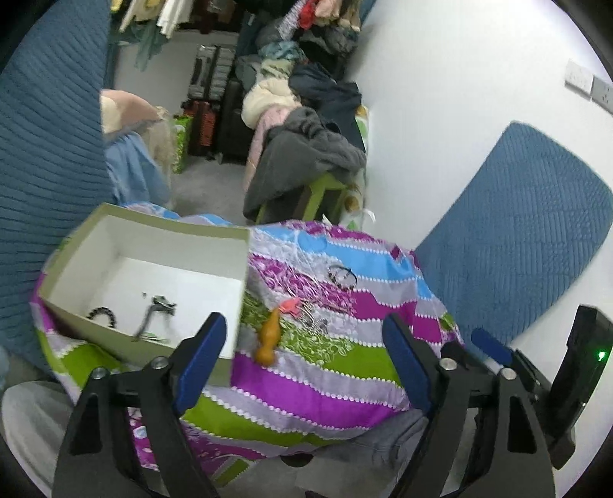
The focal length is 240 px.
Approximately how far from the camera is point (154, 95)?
147.1 centimetres

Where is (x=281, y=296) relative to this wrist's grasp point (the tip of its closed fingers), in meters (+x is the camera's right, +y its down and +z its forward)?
(-0.036, 0.036, 0.246)

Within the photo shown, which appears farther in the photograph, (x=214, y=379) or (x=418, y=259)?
(x=418, y=259)

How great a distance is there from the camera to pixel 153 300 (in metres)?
0.281

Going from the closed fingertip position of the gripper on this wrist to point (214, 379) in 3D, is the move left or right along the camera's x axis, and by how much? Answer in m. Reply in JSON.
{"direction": "left", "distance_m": 0.098}

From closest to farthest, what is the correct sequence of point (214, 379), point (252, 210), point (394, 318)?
point (394, 318) → point (214, 379) → point (252, 210)

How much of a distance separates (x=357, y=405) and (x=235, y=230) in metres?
0.293

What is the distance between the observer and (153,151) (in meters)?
0.592

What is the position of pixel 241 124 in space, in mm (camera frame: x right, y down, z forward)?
(-401, -819, 1309)

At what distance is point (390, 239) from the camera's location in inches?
31.87

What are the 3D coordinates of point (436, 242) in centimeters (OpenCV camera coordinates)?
(33.0, -2.6, 52.4)

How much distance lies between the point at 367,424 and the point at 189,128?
163.6cm

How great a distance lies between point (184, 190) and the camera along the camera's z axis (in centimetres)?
119.1

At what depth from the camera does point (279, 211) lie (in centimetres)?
99.0

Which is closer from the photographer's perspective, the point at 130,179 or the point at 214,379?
the point at 214,379

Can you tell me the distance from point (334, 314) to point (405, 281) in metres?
0.180

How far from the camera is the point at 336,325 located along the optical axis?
1.215 ft

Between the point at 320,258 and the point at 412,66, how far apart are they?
2.983 ft

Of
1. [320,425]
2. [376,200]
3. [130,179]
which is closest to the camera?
[320,425]

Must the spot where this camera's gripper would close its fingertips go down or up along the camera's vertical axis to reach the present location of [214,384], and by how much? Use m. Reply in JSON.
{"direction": "down", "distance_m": 0.118}

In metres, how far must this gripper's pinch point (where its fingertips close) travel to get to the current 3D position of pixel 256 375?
0.190

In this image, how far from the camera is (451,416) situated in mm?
47

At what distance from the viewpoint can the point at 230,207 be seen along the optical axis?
121.4 centimetres

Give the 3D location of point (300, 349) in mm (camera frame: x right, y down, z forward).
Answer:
(-5, 136, 310)

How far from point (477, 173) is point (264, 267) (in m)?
0.528

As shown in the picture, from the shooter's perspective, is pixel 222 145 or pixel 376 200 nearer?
pixel 376 200

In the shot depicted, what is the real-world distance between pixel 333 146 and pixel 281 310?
60.6 cm
